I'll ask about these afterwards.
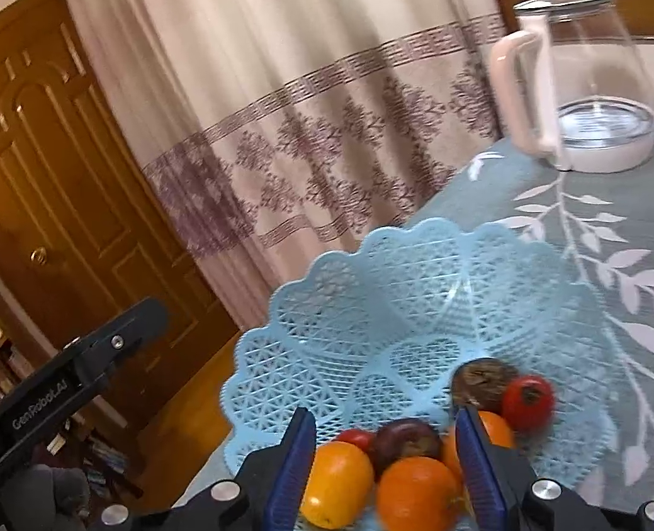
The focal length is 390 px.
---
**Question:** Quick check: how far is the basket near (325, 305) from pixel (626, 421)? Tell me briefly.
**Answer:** Around 8 in, point to point.

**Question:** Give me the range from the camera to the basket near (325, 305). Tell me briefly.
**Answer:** 11 in.

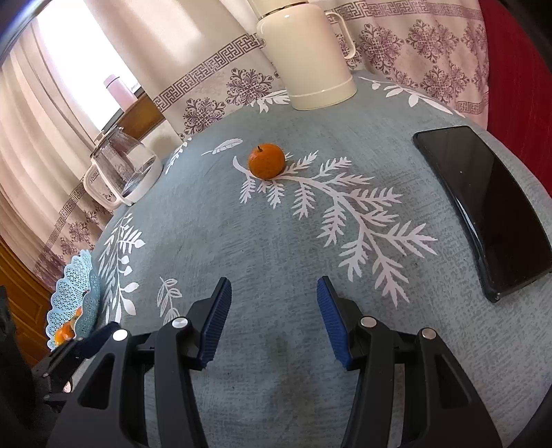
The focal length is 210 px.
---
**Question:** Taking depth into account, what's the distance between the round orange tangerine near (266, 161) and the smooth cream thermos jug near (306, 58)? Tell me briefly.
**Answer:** Roughly 8 in.

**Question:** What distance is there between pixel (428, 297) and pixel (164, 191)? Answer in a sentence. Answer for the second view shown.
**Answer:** My estimate is 17 in.

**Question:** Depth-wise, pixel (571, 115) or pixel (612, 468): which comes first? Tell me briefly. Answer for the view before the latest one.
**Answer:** Pixel (612, 468), I think.

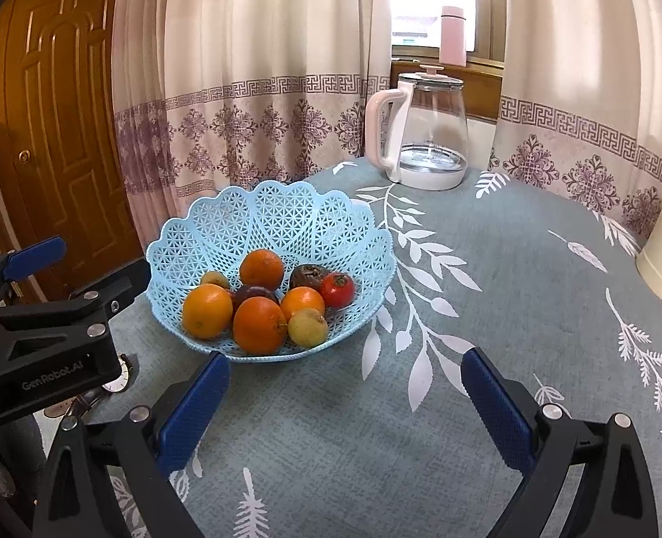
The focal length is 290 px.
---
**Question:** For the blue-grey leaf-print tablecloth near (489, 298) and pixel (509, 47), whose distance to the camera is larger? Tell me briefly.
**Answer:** Pixel (509, 47), I'd say.

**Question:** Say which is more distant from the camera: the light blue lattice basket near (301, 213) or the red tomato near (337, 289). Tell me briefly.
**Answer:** The light blue lattice basket.

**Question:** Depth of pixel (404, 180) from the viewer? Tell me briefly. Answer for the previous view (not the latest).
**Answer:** About 6 in from the camera.

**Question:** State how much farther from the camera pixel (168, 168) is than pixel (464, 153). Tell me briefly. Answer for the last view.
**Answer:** Around 30 in, I think.

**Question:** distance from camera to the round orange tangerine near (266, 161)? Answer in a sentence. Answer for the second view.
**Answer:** It's roughly 8 in from the lens.

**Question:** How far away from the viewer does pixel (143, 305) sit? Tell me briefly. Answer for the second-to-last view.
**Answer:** Close to 8 in.

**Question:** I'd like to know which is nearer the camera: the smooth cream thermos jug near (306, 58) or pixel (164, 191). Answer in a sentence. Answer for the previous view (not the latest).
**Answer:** The smooth cream thermos jug near (306, 58) sits closer.

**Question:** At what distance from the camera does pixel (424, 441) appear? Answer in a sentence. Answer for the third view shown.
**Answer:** The camera is 6 in from pixel (424, 441).

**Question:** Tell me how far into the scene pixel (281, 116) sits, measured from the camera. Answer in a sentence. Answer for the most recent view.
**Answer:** The depth is 27 in.

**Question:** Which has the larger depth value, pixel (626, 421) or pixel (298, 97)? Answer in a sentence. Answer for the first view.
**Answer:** That's pixel (298, 97).

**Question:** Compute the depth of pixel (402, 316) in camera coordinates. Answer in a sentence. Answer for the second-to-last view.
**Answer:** It's 4 in away.

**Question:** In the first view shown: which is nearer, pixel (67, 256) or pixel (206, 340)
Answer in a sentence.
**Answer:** Pixel (67, 256) is closer.

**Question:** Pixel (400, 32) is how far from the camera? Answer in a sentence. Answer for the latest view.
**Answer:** Its depth is about 24 in.

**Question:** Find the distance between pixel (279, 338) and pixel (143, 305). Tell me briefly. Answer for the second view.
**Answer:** Close to 7 in.

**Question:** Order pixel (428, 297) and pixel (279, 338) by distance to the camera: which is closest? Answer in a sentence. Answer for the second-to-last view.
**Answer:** The nearer one is pixel (428, 297).

